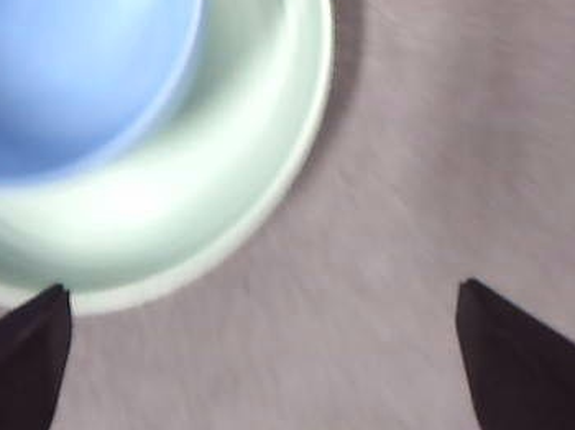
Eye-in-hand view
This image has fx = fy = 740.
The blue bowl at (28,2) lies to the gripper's left.
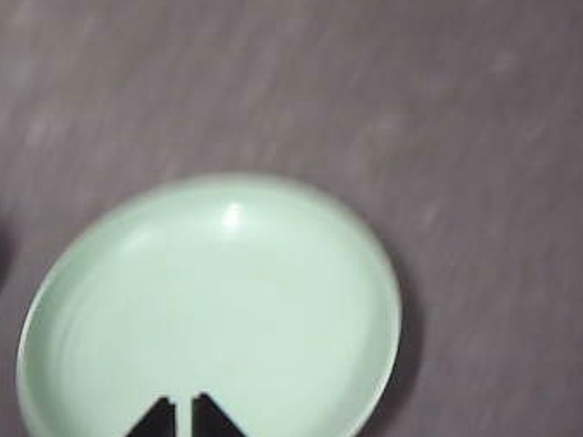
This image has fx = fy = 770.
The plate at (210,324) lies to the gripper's right.
